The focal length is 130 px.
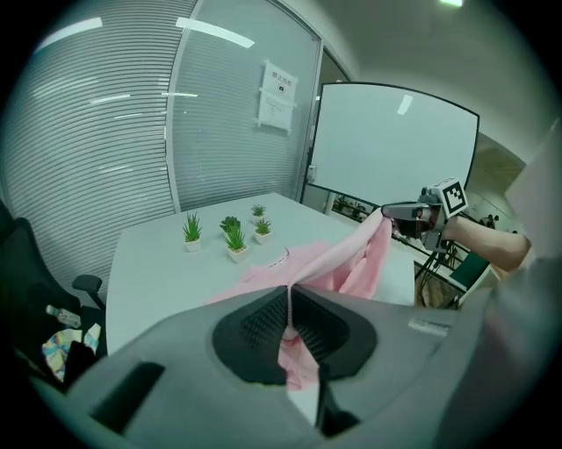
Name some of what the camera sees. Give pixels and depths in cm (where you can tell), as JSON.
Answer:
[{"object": "pink cloth", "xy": [342, 264]}, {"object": "whiteboard", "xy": [386, 145], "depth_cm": 69.7}]

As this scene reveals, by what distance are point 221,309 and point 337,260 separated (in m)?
0.12

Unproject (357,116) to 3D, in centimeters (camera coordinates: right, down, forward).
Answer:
(52.4, -77.0, 73.4)

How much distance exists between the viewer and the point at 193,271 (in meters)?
0.33

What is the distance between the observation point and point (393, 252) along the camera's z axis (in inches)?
20.87

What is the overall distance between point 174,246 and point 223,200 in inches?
20.30

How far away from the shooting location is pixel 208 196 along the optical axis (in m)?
0.76

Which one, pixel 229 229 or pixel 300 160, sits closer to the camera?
pixel 229 229

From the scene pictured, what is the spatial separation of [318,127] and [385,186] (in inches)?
27.44

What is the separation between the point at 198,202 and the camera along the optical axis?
0.73 metres

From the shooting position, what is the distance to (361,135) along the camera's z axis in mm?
776

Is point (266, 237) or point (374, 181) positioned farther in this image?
point (374, 181)

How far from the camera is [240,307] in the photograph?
0.231 feet

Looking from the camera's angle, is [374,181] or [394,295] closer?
[394,295]

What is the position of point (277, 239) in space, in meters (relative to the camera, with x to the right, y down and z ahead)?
(-0.032, 0.069, 0.518)

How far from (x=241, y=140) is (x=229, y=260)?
752 millimetres

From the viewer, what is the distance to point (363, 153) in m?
0.81

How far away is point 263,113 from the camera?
0.74 meters
